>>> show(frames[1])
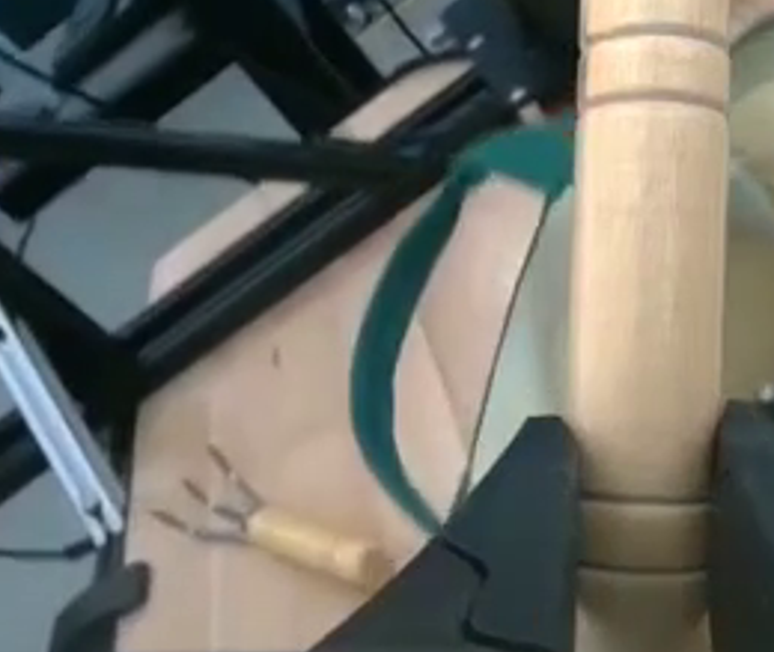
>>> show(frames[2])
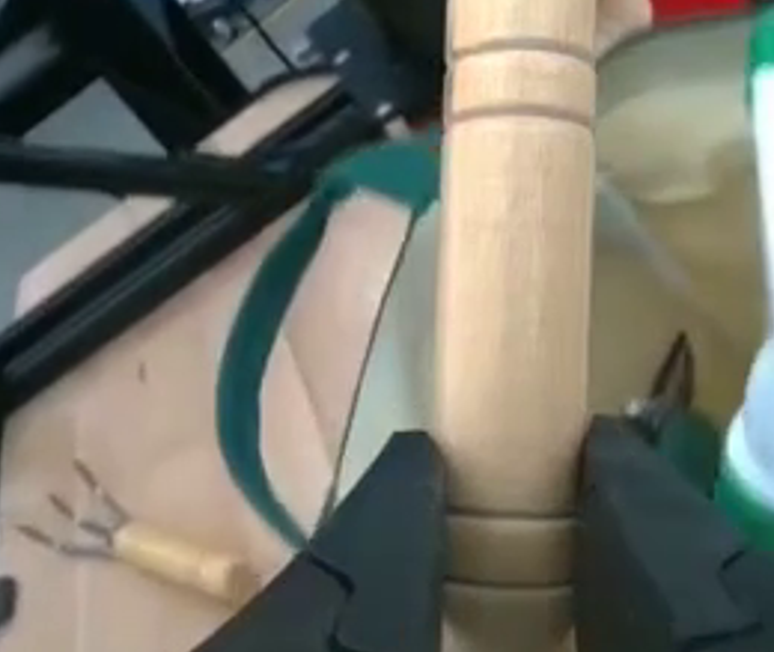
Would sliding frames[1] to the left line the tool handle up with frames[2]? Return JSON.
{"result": "yes"}

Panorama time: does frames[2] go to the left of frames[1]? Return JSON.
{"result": "no"}

